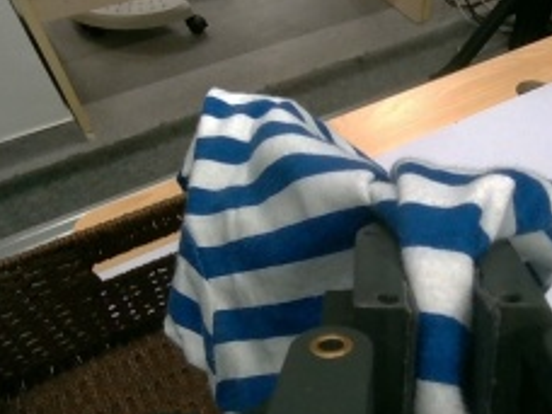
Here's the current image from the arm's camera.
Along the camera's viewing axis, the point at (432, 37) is one hundred seventy-eight centimetres out.
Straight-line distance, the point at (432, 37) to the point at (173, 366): one hundred sixty-six centimetres.
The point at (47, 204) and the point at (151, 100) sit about forty-four centimetres from each other.
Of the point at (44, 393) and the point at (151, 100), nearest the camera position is the point at (44, 393).
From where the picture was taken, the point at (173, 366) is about forty centimetres away.
